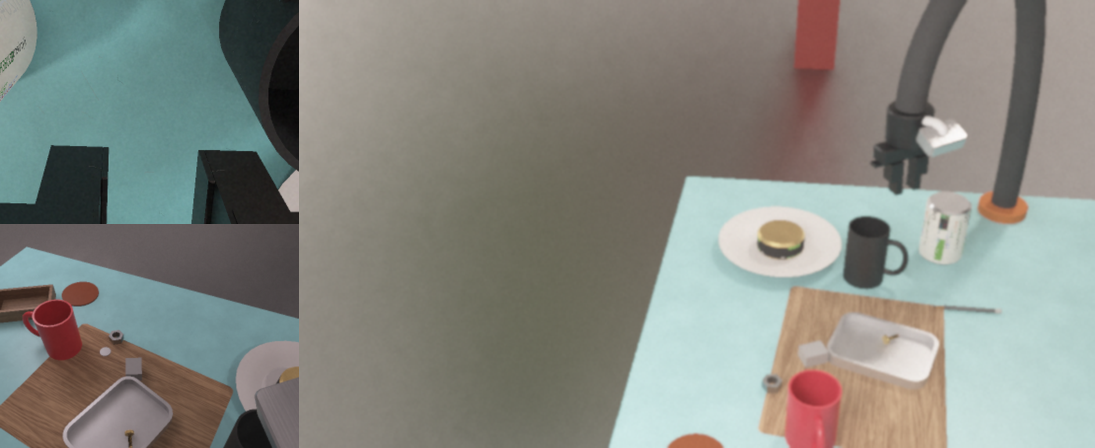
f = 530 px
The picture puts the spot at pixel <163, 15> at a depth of 26.5 centimetres.
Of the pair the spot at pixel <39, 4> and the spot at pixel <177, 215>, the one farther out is the spot at pixel <177, 215>.
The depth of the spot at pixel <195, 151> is 29.0 centimetres.
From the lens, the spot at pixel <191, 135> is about 28.7 centimetres away.
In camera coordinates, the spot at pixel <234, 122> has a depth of 28.4 centimetres.
